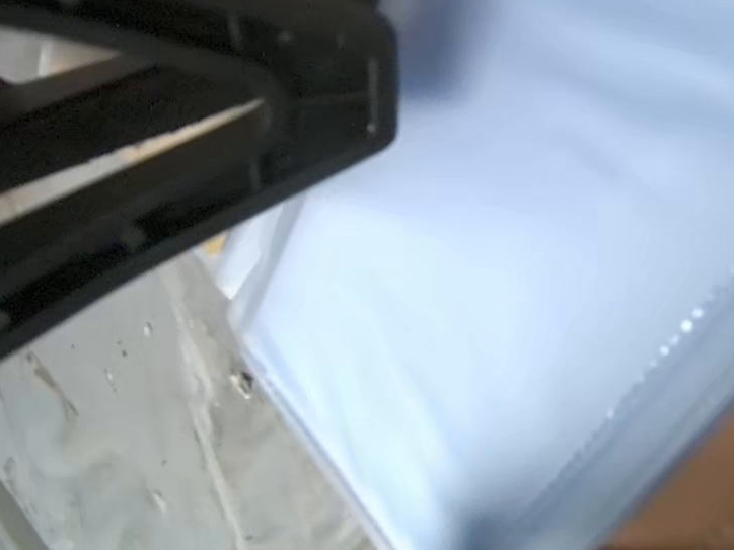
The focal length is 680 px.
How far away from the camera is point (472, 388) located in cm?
9.8

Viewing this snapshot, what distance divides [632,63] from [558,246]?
23 mm

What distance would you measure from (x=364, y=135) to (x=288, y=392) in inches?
2.59

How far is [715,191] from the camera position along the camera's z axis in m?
0.068

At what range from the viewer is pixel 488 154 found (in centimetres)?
8.8

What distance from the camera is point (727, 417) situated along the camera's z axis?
0.073m

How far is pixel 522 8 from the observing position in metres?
0.079

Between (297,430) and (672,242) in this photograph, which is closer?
(672,242)

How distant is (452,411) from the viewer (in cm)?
10.2

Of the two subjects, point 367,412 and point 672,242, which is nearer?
point 672,242

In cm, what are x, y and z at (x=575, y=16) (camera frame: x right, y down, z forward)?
(2.4, -2.8, 7.4)

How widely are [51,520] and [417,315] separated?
0.178 m

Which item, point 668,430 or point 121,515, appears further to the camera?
point 121,515

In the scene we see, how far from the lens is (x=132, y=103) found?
103 mm

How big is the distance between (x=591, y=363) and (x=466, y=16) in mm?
44

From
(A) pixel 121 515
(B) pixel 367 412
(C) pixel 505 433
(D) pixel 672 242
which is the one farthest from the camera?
(A) pixel 121 515

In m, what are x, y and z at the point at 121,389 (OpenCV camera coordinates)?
(-0.059, 0.026, 0.187)

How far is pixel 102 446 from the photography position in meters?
0.200

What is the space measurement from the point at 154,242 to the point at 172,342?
0.303ft

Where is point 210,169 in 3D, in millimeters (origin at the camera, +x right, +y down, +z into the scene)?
(-15, -10, 73)

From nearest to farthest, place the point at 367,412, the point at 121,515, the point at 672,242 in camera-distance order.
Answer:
1. the point at 672,242
2. the point at 367,412
3. the point at 121,515

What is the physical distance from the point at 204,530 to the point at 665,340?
128 millimetres

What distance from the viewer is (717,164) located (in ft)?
0.219
